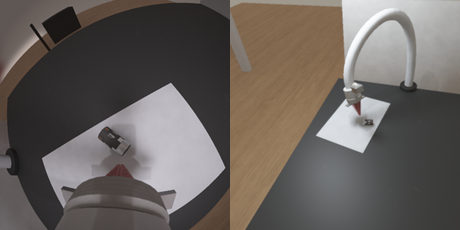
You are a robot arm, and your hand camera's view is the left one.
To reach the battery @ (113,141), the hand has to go left.
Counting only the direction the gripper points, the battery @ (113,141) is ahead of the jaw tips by 2.4 centimetres.
